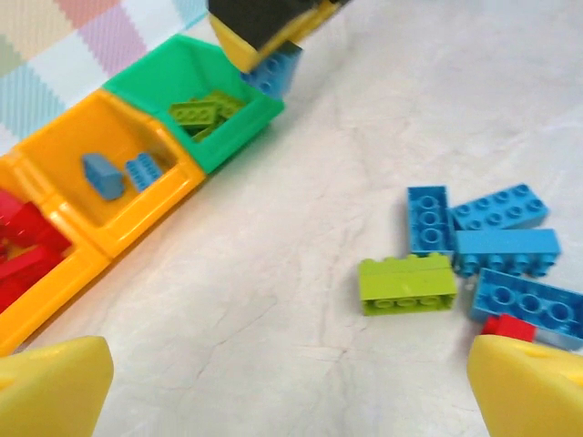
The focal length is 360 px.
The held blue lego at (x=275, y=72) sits 19 cm from the gripper's fingertips.
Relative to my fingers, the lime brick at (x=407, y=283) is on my right.
